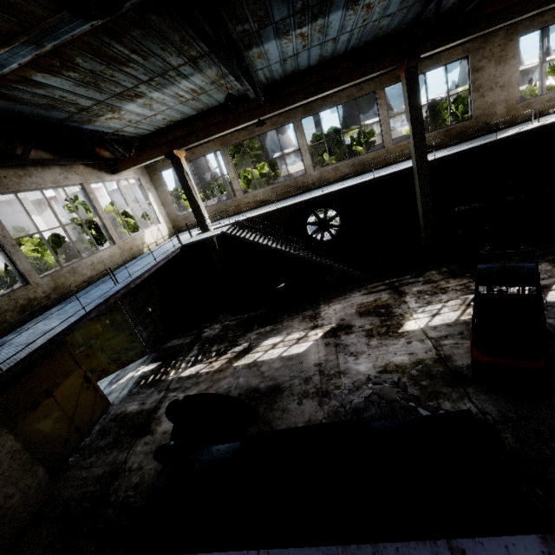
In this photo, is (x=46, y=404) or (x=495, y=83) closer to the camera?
(x=46, y=404)

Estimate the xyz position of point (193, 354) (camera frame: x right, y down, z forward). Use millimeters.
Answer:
(-3473, 3185, 11516)

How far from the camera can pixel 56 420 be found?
8258mm

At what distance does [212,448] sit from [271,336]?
613 cm

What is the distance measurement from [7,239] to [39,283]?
143 centimetres

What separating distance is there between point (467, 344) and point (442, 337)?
2.10 feet

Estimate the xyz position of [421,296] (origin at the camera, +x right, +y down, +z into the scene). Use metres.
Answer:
(5.29, 0.68, 10.17)

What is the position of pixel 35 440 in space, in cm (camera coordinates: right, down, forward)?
(-664, 447, 763)

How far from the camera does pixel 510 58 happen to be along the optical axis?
12.3m

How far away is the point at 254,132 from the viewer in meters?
14.4

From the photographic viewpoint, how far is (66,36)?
6031 millimetres

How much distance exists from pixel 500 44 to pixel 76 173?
18.7 m

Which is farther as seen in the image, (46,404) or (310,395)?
(46,404)

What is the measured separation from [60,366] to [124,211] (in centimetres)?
4908

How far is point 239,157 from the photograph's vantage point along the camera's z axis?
30.4m

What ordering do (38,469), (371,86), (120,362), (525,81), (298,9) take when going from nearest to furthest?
1. (38,469)
2. (298,9)
3. (120,362)
4. (371,86)
5. (525,81)

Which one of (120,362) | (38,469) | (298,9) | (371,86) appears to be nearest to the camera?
(38,469)

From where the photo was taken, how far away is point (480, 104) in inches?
513

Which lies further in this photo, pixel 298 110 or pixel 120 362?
pixel 298 110

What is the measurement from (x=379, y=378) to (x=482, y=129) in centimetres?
1365

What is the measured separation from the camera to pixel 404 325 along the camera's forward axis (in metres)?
8.99

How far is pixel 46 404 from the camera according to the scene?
26.6ft

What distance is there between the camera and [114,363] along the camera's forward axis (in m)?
12.1
